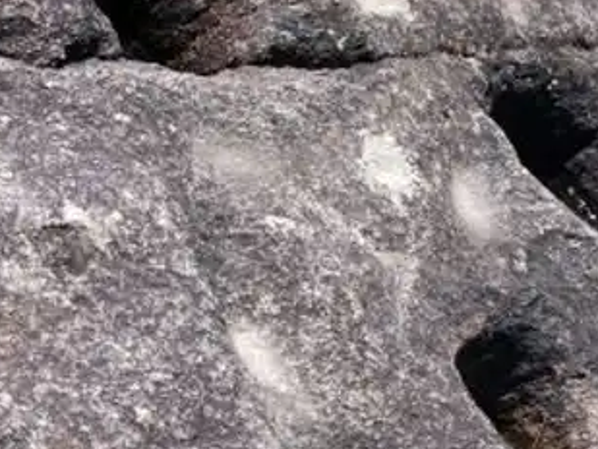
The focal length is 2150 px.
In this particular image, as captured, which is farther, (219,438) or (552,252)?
(552,252)

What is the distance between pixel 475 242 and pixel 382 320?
373 mm

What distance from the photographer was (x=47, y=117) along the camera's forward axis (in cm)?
318

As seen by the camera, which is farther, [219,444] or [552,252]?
[552,252]

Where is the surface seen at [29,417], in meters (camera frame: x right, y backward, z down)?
(-0.35, -2.81, 0.25)

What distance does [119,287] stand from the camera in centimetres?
302

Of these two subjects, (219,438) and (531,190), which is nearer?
(219,438)

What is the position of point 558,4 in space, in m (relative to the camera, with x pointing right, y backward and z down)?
(0.53, -4.41, -0.45)

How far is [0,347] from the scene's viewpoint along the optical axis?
9.35 feet

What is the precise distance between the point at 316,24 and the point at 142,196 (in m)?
0.75

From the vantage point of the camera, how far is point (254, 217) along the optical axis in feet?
10.9

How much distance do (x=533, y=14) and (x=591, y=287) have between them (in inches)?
30.3

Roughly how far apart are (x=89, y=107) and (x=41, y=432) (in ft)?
2.08

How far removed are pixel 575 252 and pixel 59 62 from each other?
1.03 metres

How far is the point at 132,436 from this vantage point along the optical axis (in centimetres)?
287

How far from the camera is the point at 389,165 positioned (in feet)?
11.9

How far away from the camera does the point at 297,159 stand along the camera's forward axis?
3.49 metres

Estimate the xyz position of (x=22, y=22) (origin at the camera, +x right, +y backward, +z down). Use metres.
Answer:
(-0.43, -3.31, -0.31)

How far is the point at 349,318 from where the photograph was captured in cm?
331

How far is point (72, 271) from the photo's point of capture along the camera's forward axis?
2992 millimetres

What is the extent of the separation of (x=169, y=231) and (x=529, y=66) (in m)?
1.27
